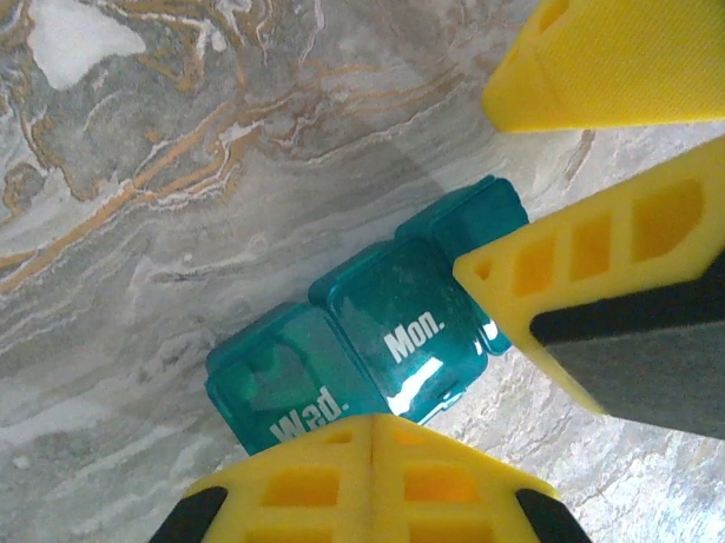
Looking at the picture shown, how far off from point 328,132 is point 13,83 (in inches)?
2.69

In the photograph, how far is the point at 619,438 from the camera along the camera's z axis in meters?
0.166

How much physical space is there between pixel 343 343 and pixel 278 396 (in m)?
0.017

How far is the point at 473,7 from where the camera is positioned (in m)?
0.140

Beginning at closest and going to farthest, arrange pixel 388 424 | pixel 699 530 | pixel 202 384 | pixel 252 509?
pixel 252 509 < pixel 388 424 < pixel 202 384 < pixel 699 530

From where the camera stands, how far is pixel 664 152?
0.576ft

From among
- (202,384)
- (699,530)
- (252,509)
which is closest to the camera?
(252,509)

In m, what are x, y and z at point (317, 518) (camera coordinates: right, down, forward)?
(-0.006, 0.032, 0.059)

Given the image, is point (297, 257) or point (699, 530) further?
point (699, 530)

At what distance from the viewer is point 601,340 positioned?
63 mm

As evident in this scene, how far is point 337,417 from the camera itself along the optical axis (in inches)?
3.79

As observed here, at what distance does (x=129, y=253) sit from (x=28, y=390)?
34 mm

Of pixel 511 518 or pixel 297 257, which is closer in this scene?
pixel 511 518

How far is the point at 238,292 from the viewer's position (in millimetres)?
112

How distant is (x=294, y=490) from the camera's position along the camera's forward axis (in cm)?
6.8

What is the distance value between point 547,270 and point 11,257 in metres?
0.105

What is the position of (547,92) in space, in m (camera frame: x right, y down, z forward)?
(0.050, -0.048, 0.123)

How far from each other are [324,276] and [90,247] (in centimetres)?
5.2

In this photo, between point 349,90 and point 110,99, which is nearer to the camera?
point 110,99

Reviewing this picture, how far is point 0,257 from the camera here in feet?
0.306

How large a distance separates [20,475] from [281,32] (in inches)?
4.57

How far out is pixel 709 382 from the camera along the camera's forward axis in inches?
2.50

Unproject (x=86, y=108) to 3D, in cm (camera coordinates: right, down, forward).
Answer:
(-6.0, -3.5, 9.9)
